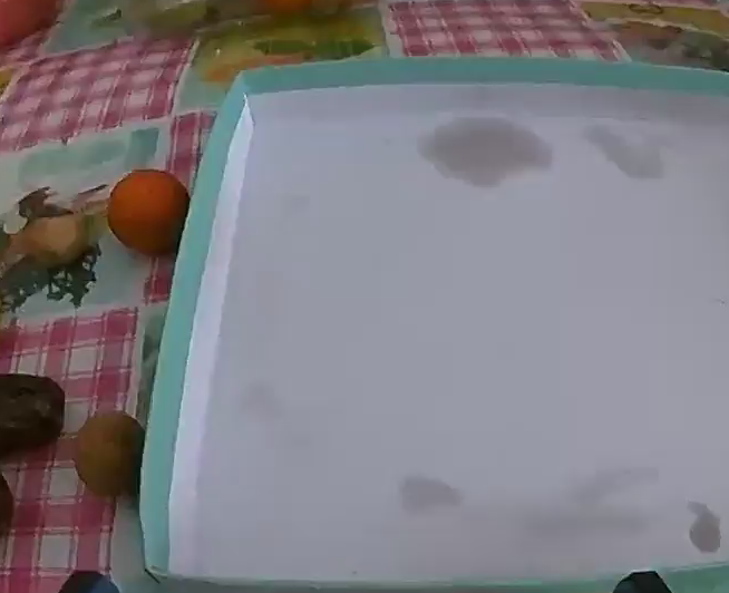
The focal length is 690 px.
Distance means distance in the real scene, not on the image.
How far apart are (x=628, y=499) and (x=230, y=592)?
12.5 centimetres

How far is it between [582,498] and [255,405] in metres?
0.113

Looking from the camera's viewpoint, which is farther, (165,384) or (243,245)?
(243,245)

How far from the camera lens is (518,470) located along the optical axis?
208 mm

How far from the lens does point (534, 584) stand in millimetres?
178

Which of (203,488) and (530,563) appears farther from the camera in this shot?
(203,488)

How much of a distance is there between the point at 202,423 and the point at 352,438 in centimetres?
5.2

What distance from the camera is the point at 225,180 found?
0.938 feet

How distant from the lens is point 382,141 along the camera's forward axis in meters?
0.311

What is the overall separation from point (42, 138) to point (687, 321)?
33.4 cm

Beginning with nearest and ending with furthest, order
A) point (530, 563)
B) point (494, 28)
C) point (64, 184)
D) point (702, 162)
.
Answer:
1. point (530, 563)
2. point (702, 162)
3. point (64, 184)
4. point (494, 28)

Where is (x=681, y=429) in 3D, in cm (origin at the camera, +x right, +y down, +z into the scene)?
(10.8, 4.3, 21.2)

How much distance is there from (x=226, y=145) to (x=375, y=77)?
77mm

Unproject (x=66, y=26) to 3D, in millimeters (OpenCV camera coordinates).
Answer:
(-223, -213, 459)

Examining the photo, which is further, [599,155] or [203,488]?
[599,155]

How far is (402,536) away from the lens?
0.197 metres

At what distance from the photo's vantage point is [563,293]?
25.1 cm

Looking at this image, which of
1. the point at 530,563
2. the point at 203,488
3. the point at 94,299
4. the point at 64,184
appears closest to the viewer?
the point at 530,563

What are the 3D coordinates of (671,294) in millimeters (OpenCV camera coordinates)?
(119, -3, 248)

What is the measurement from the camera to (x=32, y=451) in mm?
227

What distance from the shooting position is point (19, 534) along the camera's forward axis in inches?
8.10

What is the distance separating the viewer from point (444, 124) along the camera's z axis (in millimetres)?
316

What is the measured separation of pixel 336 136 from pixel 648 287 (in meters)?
0.155
